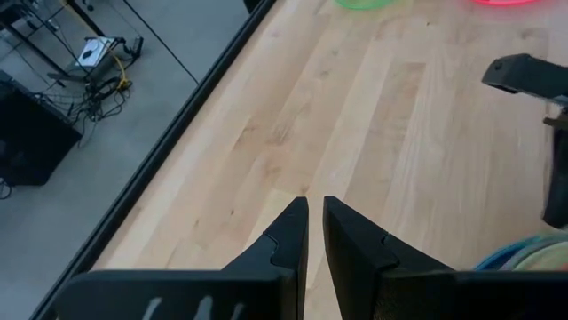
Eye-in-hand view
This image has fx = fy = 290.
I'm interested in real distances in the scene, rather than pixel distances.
direct distance pixel (405, 137)–pixel (59, 155) - 238 centimetres
viewer distance to pixel (405, 137) - 36 centimetres
depth at pixel (172, 113) - 194 centimetres
distance from camera to pixel (49, 91) - 237 centimetres
spatial distance pixel (14, 249) to pixel (172, 113) - 122 centimetres
depth of pixel (59, 155) - 199 centimetres
sensor-to-pixel (51, 241) distance - 164 centimetres
